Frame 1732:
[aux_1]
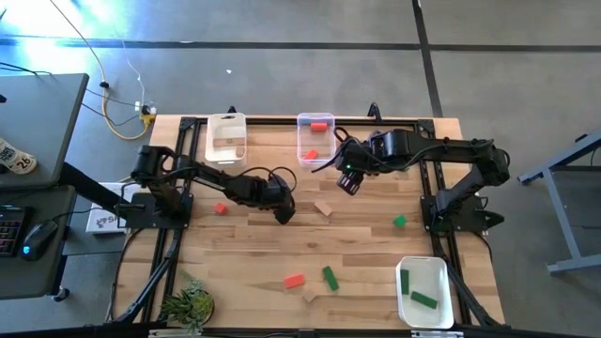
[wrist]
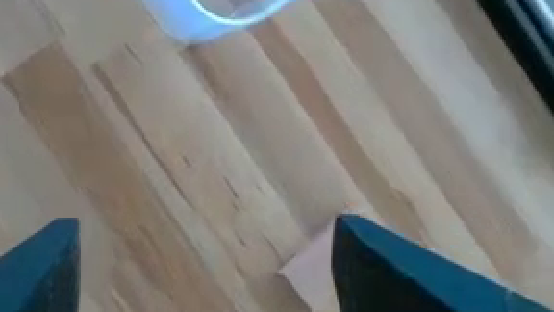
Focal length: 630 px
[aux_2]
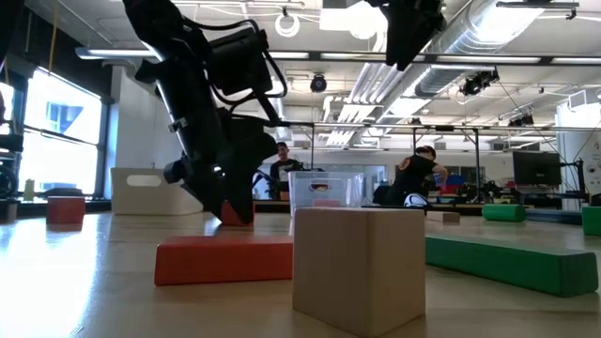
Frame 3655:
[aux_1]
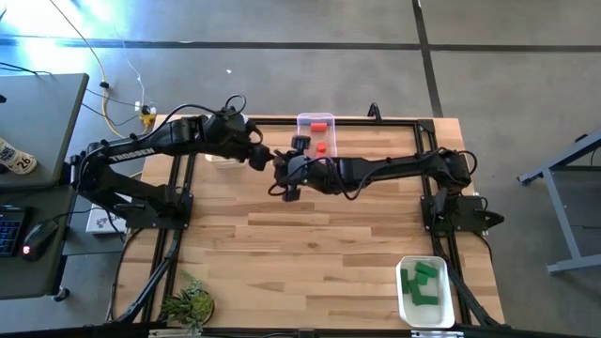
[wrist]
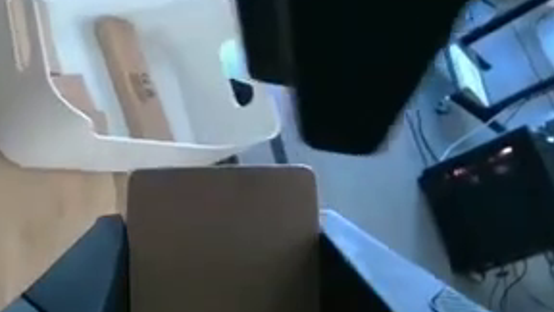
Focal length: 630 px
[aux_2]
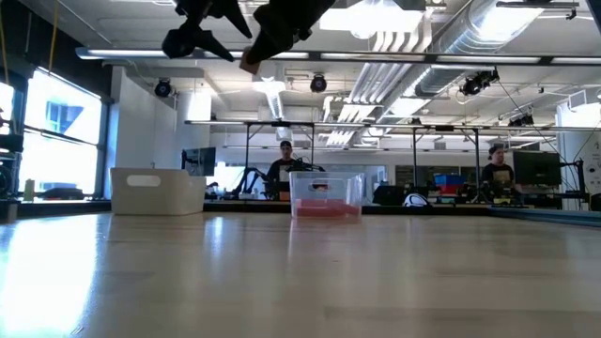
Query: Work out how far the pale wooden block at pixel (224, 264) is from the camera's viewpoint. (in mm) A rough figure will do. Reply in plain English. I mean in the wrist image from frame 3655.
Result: I'd estimate 96 mm.
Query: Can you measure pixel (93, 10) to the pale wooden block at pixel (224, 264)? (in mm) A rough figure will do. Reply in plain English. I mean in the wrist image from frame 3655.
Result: 432 mm
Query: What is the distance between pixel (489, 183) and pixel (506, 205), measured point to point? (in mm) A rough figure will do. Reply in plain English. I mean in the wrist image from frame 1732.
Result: I'd say 18 mm.
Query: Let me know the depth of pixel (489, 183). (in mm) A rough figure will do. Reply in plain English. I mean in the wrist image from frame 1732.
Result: It's about 435 mm away.
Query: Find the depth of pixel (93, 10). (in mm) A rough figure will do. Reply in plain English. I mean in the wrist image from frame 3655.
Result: Its depth is about 482 mm.
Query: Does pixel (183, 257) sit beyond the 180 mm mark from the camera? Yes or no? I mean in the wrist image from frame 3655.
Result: No
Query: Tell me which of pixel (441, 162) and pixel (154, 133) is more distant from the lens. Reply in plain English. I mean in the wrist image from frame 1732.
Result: Looks like pixel (441, 162).
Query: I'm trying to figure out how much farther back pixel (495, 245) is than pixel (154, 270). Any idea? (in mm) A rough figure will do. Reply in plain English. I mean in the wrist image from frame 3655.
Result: Something like 2904 mm.
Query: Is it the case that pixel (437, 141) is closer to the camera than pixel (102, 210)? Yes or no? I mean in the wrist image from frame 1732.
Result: No
